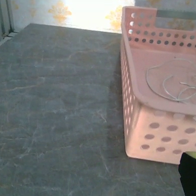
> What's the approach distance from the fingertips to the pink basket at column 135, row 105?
7.4 cm
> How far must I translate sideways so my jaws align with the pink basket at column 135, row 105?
right by 4.6 cm
